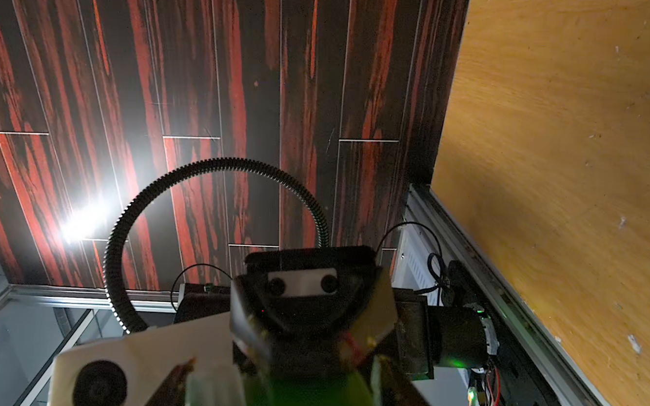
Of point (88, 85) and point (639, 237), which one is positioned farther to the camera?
point (88, 85)

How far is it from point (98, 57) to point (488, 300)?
69.5cm

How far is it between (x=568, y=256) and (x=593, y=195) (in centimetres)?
5.2

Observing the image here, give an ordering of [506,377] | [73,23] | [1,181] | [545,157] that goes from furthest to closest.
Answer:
[1,181]
[73,23]
[506,377]
[545,157]

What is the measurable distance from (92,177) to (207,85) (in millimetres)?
322

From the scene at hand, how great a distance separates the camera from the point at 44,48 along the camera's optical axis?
0.512 metres

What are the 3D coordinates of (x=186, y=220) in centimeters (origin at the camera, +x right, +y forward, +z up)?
(-30.9, 69.0, -3.6)

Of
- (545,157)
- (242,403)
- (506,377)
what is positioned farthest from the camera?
(506,377)

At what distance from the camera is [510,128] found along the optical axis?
0.384m

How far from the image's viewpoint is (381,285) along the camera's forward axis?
0.412ft

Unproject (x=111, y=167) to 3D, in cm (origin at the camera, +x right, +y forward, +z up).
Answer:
(-44.5, 62.1, 6.8)

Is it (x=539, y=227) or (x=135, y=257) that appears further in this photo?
(x=135, y=257)

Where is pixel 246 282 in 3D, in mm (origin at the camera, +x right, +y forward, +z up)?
(-31, 126, -29)

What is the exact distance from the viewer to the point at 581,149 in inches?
11.74

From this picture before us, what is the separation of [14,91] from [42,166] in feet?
0.477

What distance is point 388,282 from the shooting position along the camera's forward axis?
0.131 metres

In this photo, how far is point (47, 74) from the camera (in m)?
0.531

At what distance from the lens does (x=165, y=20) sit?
20.33 inches

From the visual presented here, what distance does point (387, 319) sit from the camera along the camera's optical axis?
12.0 cm

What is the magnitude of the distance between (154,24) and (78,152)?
11.73 inches

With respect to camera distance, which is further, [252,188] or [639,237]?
[252,188]

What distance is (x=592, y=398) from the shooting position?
11.55 inches

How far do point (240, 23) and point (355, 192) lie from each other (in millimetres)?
369
